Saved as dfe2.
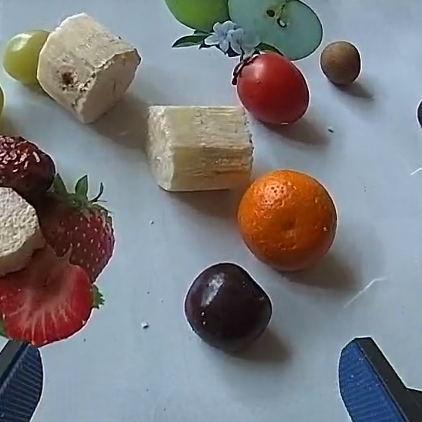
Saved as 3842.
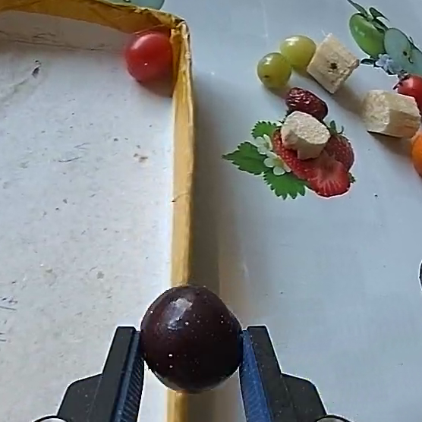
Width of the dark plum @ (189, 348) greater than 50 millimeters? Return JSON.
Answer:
{"answer": false}
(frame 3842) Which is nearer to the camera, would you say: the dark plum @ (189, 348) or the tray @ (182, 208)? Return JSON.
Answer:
{"answer": "dark plum"}
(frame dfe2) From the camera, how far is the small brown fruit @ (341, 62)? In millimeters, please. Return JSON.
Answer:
{"answer_mm": 215}
